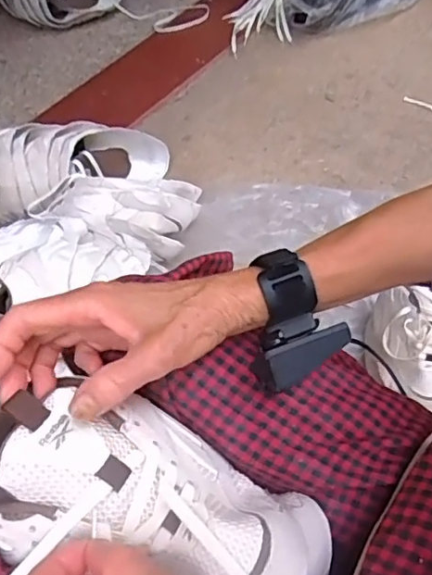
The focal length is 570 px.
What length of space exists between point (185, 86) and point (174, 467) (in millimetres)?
1011

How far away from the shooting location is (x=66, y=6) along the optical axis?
143.7cm

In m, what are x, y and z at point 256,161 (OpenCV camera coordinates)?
(0.080, -0.240, 1.100)

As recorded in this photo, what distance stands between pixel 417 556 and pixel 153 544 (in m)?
0.153

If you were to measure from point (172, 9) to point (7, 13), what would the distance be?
43.7cm

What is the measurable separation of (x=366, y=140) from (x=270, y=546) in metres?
0.938

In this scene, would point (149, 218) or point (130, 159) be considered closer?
point (149, 218)

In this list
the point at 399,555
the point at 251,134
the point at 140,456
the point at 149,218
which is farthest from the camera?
the point at 251,134

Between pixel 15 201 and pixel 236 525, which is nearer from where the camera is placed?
pixel 236 525

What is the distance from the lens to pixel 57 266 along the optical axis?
681 mm

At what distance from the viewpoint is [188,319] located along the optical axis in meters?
0.344

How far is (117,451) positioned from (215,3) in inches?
53.27

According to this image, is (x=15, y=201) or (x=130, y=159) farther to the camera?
(x=130, y=159)

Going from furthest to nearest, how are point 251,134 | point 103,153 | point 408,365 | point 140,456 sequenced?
point 251,134 → point 103,153 → point 408,365 → point 140,456

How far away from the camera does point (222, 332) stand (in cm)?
35.8

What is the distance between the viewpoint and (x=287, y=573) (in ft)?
1.089

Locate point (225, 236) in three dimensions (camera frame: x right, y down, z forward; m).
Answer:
(0.020, -0.087, 0.998)

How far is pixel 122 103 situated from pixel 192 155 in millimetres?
267

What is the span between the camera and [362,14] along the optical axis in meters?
1.306

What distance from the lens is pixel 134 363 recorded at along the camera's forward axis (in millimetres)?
326

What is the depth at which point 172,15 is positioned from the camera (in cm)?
142.7

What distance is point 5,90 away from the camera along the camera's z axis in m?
1.335

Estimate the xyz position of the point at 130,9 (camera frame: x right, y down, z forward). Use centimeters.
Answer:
(-20.7, -68.7, 146.3)
